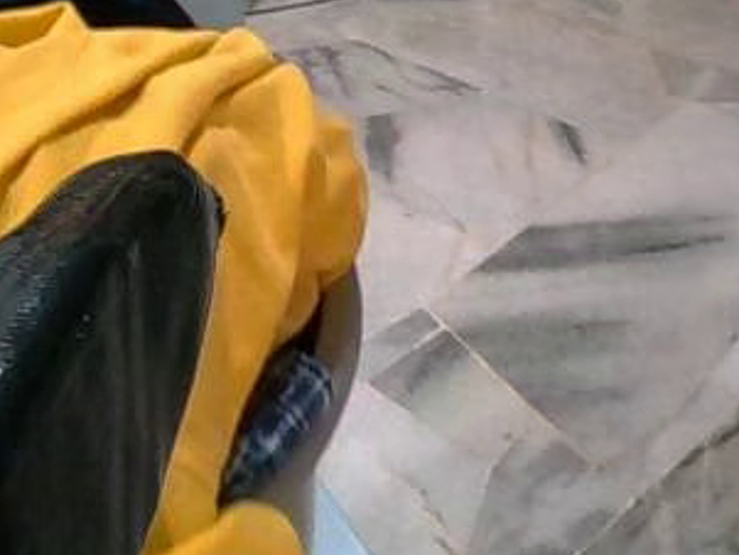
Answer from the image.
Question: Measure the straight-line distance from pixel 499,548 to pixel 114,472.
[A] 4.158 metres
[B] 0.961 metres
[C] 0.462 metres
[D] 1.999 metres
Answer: [B]

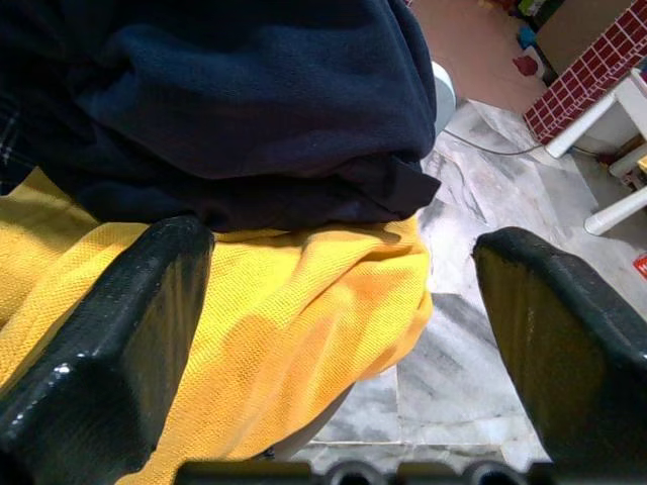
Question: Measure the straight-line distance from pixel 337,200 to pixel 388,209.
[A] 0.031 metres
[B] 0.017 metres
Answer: [A]

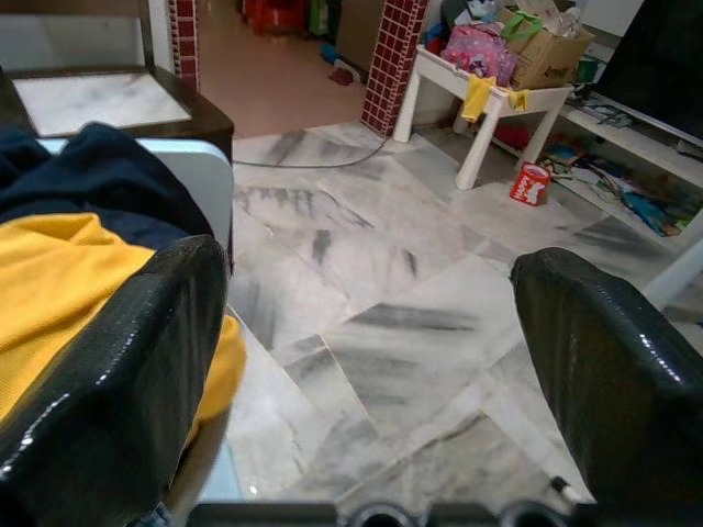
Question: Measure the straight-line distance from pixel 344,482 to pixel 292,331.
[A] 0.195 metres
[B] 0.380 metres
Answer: [B]

